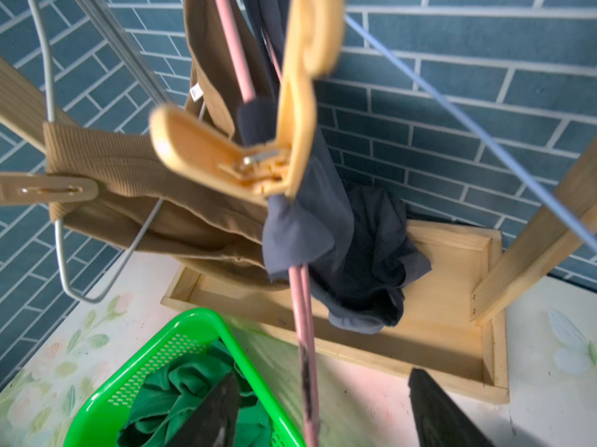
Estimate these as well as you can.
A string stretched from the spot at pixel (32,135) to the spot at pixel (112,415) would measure 15.0 inches.
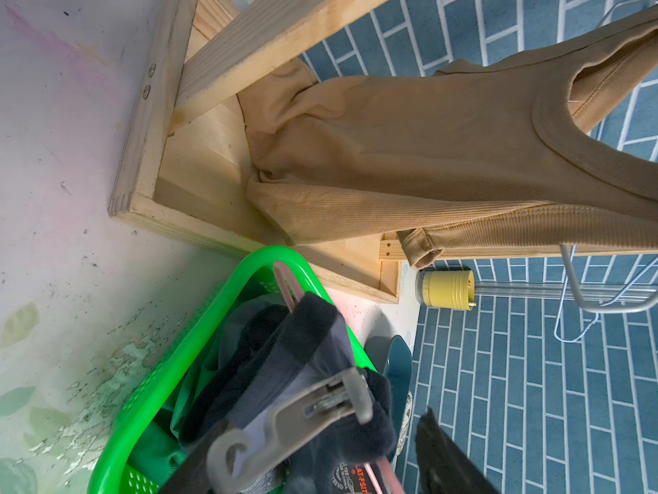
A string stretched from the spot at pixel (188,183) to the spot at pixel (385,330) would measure 23.1 inches.
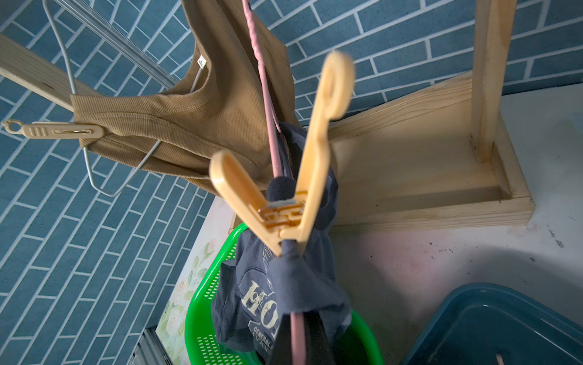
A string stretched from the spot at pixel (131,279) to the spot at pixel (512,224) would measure 36.9 inches.
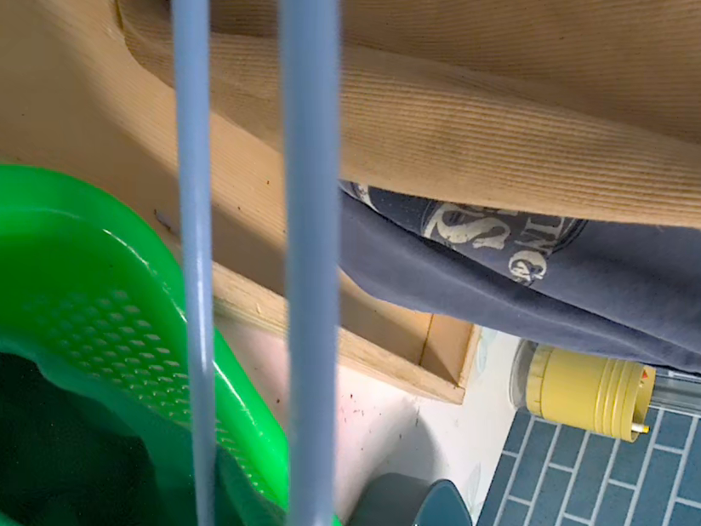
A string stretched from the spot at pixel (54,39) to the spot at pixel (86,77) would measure 0.7 inches.
